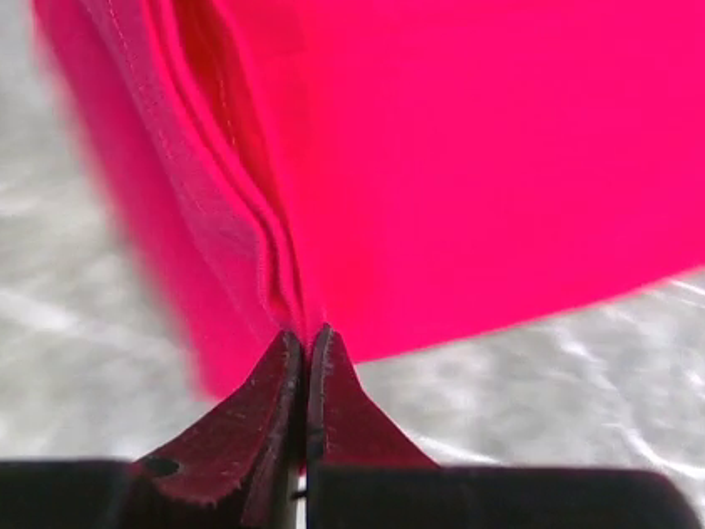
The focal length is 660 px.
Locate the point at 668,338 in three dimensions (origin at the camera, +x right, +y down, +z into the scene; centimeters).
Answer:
(13.4, 3.2, 28.1)

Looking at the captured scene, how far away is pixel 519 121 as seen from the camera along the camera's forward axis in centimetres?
25.1

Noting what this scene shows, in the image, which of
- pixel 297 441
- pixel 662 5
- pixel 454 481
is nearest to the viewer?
pixel 454 481

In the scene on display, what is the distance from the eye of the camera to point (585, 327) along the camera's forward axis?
0.28m

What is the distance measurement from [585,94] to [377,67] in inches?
3.16

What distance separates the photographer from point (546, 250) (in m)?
0.26

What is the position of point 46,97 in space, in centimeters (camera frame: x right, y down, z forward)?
(-11.0, -6.0, 23.2)

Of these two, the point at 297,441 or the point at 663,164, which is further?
the point at 663,164

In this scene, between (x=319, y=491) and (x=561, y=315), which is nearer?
(x=319, y=491)

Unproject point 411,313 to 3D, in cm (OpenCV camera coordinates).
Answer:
(2.3, 2.0, 26.1)

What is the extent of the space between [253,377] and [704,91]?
22.7 cm

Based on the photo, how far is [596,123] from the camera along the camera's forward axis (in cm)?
25.4

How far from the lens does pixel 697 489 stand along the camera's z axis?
297 mm

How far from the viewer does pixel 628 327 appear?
27.8 centimetres

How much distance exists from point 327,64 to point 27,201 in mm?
121

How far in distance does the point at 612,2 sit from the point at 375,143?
0.338ft

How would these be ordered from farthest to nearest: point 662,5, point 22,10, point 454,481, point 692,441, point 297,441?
point 692,441, point 662,5, point 22,10, point 297,441, point 454,481

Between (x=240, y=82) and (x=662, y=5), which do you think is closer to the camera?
(x=240, y=82)

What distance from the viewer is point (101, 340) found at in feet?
0.82

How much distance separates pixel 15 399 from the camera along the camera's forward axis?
251 millimetres

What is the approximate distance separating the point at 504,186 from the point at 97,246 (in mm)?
156

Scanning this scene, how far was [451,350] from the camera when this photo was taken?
270 mm

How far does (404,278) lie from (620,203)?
91mm
